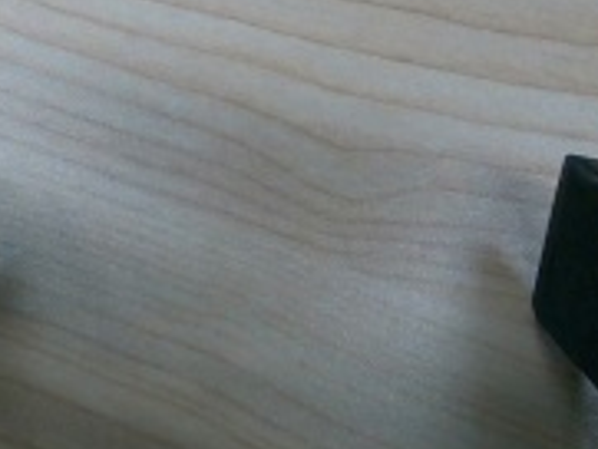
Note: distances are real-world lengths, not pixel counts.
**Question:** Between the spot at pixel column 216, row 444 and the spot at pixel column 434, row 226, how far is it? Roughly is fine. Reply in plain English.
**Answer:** distance from the spot at pixel column 434, row 226 to the spot at pixel column 216, row 444 is roughly 5 cm

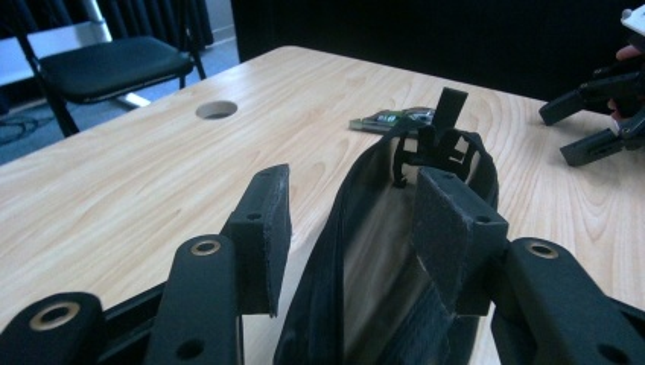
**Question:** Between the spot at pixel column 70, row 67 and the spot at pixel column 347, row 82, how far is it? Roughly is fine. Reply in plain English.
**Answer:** distance from the spot at pixel column 347, row 82 to the spot at pixel column 70, row 67 is roughly 96 cm

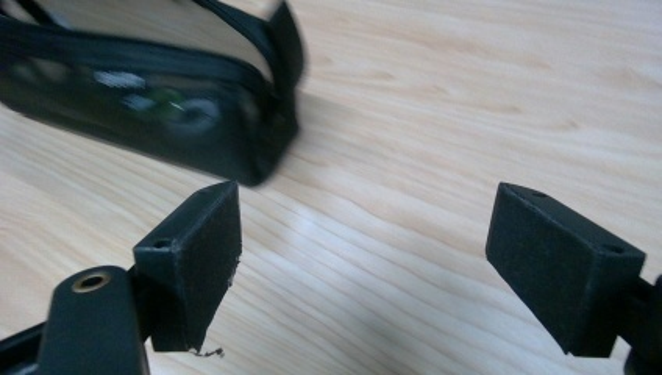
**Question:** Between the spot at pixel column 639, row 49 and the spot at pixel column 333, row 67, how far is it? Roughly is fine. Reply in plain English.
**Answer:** distance from the spot at pixel column 333, row 67 to the spot at pixel column 639, row 49 is roughly 22 cm

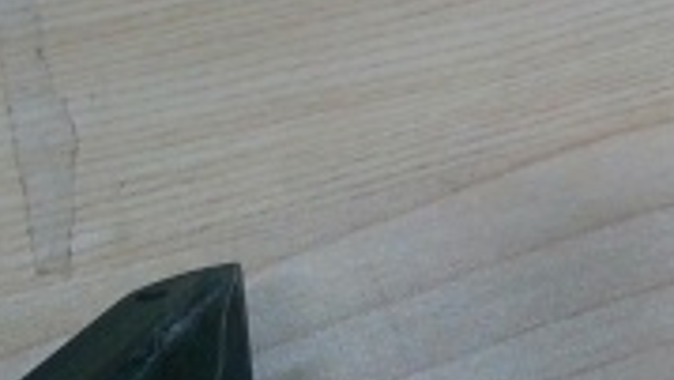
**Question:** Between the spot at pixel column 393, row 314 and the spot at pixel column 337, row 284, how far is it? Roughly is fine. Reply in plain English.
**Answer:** distance from the spot at pixel column 337, row 284 to the spot at pixel column 393, row 314 is roughly 1 cm

